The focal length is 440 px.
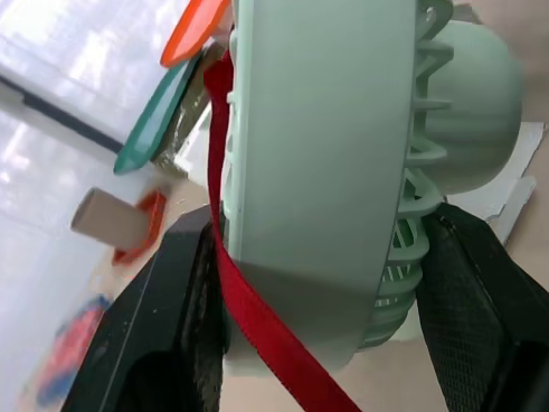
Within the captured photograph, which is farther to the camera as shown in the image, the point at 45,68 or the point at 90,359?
the point at 45,68

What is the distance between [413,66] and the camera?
6.2 centimetres

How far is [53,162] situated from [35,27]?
25.2 centimetres

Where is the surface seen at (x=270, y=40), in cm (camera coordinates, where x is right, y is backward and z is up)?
(-0.1, -6.2, 2.4)

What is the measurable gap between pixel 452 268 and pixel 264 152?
0.037 metres

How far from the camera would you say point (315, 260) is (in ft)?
0.225

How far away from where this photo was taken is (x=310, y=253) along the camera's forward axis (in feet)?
0.223

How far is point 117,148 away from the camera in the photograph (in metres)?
0.886

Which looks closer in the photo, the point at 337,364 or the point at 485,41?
the point at 337,364

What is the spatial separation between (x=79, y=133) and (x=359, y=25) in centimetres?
88.4

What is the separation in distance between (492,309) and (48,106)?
0.906 meters

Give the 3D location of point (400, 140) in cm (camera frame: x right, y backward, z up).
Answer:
(1.9, -6.3, 1.0)

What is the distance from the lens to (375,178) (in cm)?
6.4

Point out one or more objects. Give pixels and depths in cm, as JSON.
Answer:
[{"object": "red strap", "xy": [271, 344], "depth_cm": 6.3}]

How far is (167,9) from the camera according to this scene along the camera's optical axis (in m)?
0.900

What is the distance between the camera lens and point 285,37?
0.062 metres

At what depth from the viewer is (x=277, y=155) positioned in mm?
63
